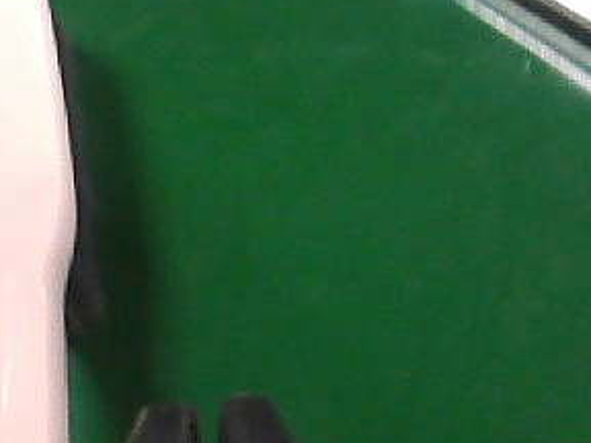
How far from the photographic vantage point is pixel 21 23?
0.361m

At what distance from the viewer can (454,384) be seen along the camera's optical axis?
1.135 feet

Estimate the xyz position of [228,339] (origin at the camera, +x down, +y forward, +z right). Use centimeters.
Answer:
(4.2, 35.5, -2.3)

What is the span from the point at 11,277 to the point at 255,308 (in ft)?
0.315

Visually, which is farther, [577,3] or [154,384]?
[577,3]

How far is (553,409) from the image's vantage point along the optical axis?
1.119 feet

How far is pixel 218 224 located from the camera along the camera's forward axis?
1.250ft

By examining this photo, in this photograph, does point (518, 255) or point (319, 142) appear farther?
point (319, 142)

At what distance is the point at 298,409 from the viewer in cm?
34.1

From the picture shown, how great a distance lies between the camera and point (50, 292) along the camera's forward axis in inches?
11.71

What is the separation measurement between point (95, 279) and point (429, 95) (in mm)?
153

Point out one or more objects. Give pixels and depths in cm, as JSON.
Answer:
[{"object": "broom handle", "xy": [23, 441], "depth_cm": 25.6}]

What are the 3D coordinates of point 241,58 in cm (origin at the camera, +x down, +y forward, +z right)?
(-6.9, 42.6, -2.3)

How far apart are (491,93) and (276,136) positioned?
8.7 centimetres

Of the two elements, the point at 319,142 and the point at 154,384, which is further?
the point at 319,142

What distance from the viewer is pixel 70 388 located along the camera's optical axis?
0.345 meters

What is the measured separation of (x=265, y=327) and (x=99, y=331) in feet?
0.195

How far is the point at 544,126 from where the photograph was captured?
404 millimetres
